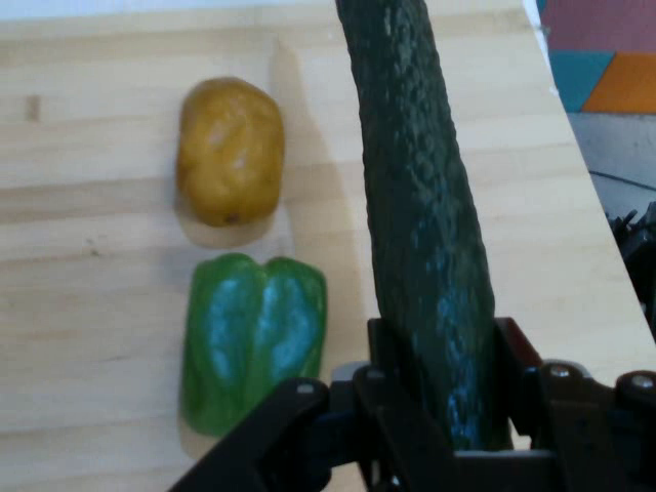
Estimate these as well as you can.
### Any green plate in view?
No

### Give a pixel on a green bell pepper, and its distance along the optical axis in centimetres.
(253,338), 25.9 centimeters

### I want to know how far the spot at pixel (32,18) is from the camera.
Approximately 43.3 centimeters

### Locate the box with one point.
I can't find the box in this picture.

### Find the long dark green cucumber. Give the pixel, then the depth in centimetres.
(421,216), 16.8 centimeters

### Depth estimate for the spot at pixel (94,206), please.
Approximately 36.6 centimeters

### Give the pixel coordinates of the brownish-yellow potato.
(230,149)

